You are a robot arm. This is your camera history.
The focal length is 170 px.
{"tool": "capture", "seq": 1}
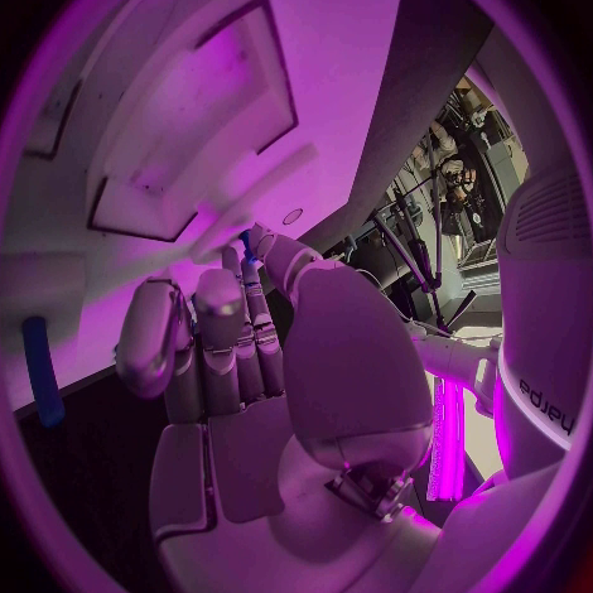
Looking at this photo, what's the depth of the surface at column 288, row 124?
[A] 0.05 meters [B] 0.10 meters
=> [A]
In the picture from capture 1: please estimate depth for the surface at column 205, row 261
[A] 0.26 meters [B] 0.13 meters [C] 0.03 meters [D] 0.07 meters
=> [B]
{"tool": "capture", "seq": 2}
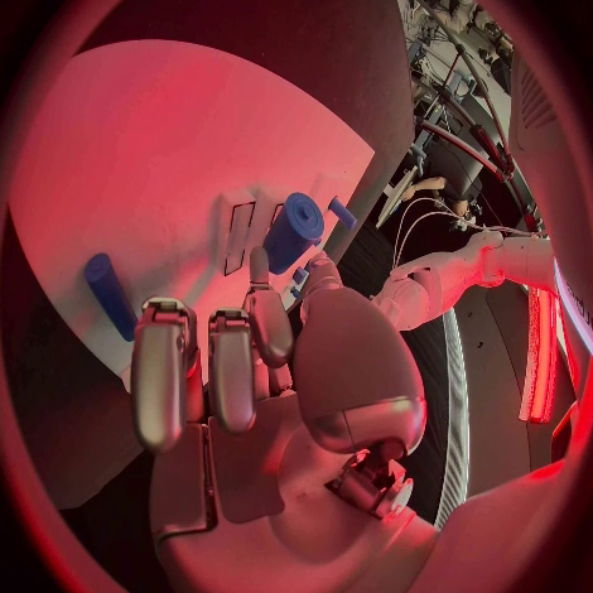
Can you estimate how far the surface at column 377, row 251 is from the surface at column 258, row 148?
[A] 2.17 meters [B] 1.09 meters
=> [A]
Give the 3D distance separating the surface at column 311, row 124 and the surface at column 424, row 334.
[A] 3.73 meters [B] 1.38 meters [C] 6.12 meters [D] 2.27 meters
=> [D]
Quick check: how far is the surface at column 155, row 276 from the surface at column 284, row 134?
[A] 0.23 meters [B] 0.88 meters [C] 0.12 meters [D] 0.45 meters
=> [C]
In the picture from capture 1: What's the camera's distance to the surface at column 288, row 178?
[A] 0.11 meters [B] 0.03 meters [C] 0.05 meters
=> [A]
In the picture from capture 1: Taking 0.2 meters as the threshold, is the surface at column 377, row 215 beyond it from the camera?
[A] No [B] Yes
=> [B]
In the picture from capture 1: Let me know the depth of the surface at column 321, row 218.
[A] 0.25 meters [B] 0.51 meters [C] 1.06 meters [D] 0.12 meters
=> [A]
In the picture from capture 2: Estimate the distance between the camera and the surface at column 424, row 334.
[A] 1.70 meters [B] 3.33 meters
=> [A]
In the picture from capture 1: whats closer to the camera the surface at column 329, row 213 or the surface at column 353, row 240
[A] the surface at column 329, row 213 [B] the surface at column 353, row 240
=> [A]
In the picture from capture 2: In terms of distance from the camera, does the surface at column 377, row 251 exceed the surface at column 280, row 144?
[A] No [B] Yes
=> [B]
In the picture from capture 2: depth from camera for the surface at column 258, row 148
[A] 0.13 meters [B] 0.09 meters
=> [B]
